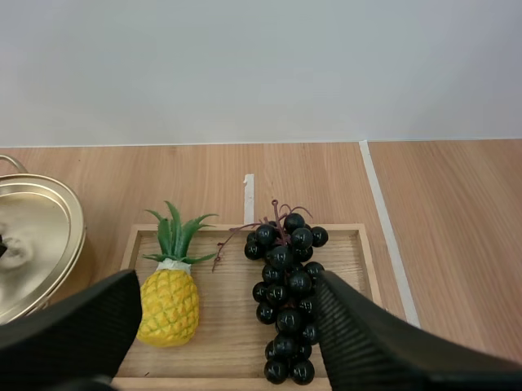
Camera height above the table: 33.0 cm
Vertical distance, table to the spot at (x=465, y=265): 0.0 cm
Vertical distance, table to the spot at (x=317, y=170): 0.0 cm
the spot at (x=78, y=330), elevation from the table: 24.5 cm
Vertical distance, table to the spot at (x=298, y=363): 3.9 cm
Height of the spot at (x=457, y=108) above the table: 5.5 cm
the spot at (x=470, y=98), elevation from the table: 7.0 cm
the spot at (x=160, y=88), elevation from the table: 9.6 cm
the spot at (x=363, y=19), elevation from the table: 17.3 cm
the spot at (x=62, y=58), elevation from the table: 14.0 cm
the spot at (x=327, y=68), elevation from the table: 11.8 cm
